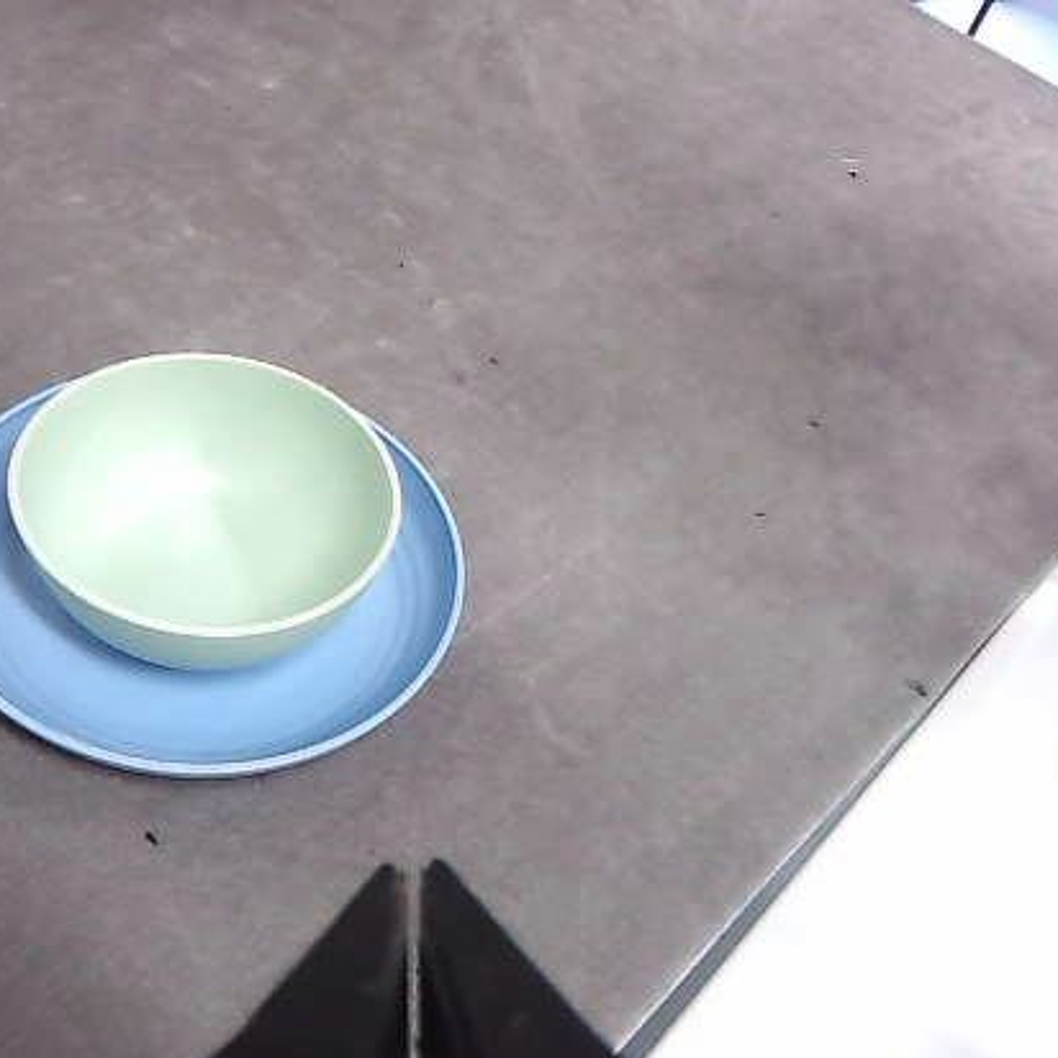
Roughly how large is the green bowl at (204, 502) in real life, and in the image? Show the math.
True span ≈ 13.4 cm
Edges: (11, 511), (399, 511)
Span in the image = 399 - 11 = 388 px
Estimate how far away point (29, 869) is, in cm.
37.6
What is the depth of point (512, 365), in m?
0.572
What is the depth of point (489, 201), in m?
0.658
